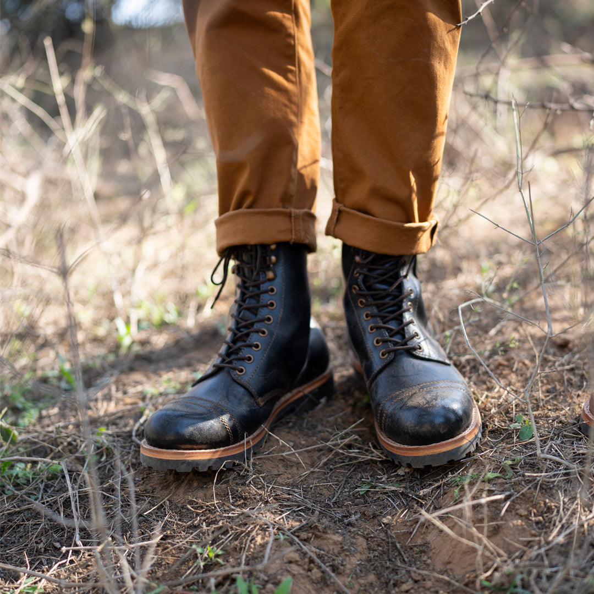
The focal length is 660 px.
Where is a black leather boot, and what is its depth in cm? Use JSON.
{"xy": [247, 368], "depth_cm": 74.5}
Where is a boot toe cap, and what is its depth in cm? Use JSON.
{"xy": [426, 413], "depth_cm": 65.7}
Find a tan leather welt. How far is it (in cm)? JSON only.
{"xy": [242, 444], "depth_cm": 70.9}
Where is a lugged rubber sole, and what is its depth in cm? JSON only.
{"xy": [247, 444], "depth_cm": 71.7}
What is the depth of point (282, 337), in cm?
77.1
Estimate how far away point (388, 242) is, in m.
0.726
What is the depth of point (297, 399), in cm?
80.6
